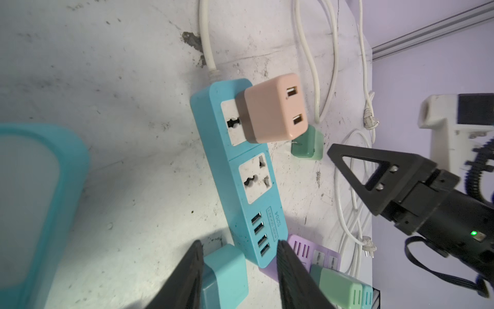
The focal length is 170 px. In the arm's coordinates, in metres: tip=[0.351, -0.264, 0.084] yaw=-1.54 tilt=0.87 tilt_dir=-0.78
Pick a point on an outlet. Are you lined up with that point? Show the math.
Outlet: pixel (254, 172)
Going straight down, the gripper lands at: (187, 223)
Offset right in the picture ≈ 0.047 m
Offset up in the picture ≈ 0.040 m
Picture right, in the arm's axes = (cos(yaw), sin(yaw)) = (cos(-1.54), sin(-1.54)) = (0.031, -1.000)
Picture up, in the arm's axes = (-sin(yaw), cos(yaw)) = (1.000, 0.031)
Move = offset right × picture right + offset up × picture up = 0.047 × (0.031, -1.000) + 0.040 × (1.000, 0.031) = (0.041, -0.046) m
Goal = tip + move = (0.351, -0.264) + (0.041, -0.046) = (0.392, -0.310) m
Distance to move = √(0.041² + (-0.046)²) = 0.062 m
Lined up (within 0.02 m)? 0.062 ≥ 0.02, so no
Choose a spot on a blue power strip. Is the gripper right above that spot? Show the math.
Blue power strip: pixel (256, 220)
Going straight down, the gripper lands at: (187, 223)
Offset right in the picture ≈ 0.052 m
Offset up in the picture ≈ -0.002 m
Picture right, in the arm's axes = (cos(yaw), sin(yaw)) = (cos(-1.54), sin(-1.54)) = (0.031, -1.000)
Picture up, in the arm's axes = (-sin(yaw), cos(yaw)) = (1.000, 0.031)
Move = offset right × picture right + offset up × picture up = 0.052 × (0.031, -1.000) + (-0.002) × (1.000, 0.031) = (0.000, -0.052) m
Goal = tip + move = (0.351, -0.264) + (0.000, -0.052) = (0.351, -0.316) m
Distance to move = √(0.000² + (-0.052)²) = 0.052 m
Lined up (within 0.02 m)? 0.052 ≥ 0.02, so no
